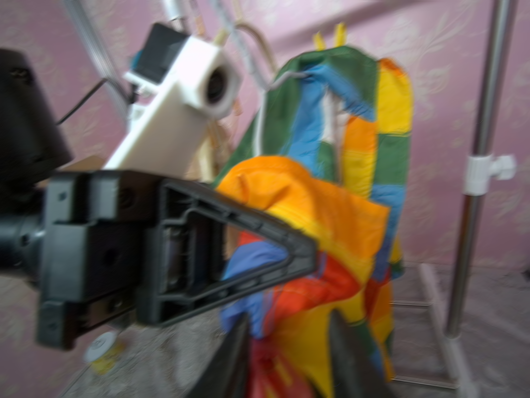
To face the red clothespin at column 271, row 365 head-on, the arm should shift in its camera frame down.
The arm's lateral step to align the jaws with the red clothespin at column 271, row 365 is 0.7 cm to the left.
